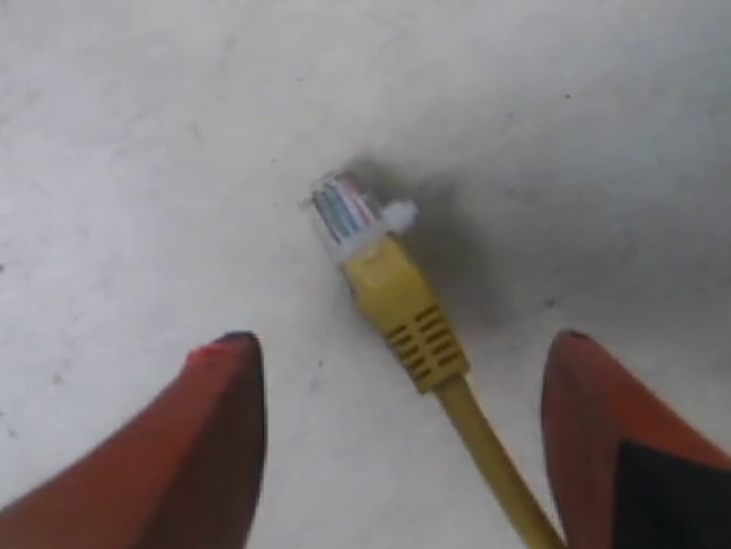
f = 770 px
What's the lateral misalignment of the yellow plug at pixel (395, 296) relative to the jaws? I need it in centimetres. Number only. Positive means right. -0.2
